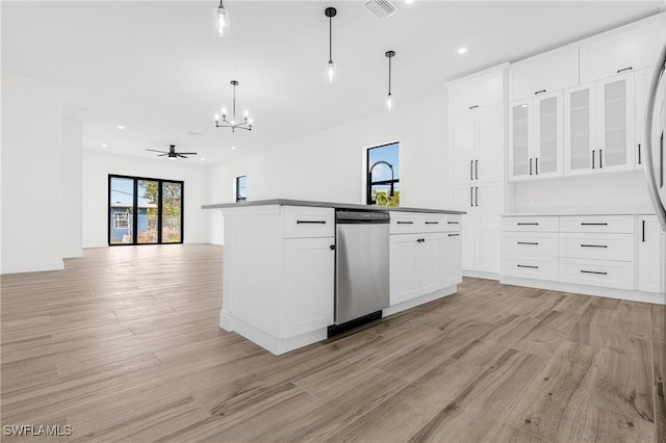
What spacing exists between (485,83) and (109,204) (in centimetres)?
1047

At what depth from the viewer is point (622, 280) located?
305 cm

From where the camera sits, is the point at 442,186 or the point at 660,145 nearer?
the point at 660,145

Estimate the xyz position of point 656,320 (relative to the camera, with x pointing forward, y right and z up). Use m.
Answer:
(2.36, 2.47, -0.76)

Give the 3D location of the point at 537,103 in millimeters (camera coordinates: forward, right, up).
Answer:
(3816, 2531, 1462)

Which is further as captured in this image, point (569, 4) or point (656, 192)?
point (569, 4)

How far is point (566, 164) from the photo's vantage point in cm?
361

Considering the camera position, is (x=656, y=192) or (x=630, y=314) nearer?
(x=656, y=192)

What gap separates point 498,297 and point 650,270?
1.39 meters

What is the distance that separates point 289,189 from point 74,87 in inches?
179

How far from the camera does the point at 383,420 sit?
3.86 feet

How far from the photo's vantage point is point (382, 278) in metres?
2.34

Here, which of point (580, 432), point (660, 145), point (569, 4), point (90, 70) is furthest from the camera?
point (90, 70)

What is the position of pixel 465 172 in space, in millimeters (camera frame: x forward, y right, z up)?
(4418, 1901, 708)

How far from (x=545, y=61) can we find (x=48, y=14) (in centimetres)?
554

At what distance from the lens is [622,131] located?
3270 millimetres

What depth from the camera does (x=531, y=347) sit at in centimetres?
187

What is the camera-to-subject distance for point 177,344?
1891mm

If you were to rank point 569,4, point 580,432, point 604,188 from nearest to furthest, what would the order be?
point 580,432
point 569,4
point 604,188

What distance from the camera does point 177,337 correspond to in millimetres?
2006

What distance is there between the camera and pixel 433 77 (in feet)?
14.8

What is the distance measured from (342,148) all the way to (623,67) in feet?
14.6

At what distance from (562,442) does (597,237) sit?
9.69 ft
